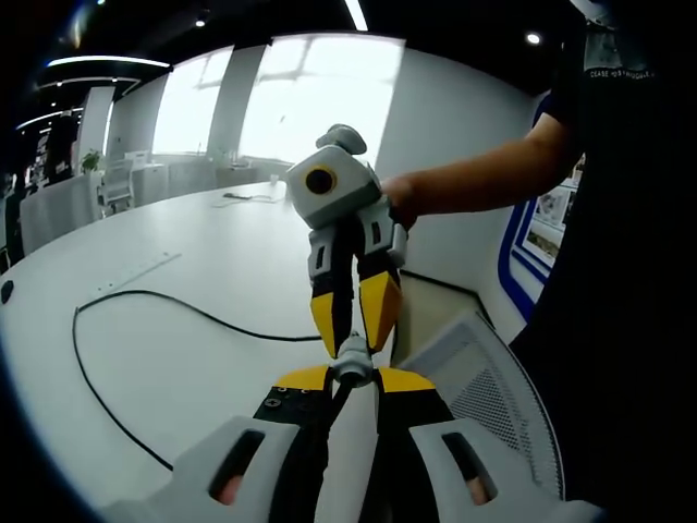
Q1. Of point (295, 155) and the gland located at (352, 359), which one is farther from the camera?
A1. point (295, 155)

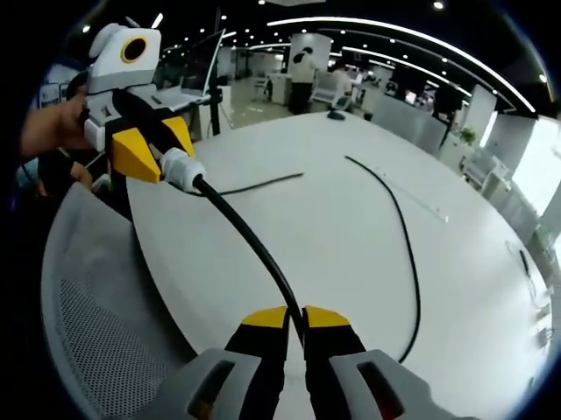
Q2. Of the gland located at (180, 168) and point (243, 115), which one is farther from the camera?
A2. point (243, 115)

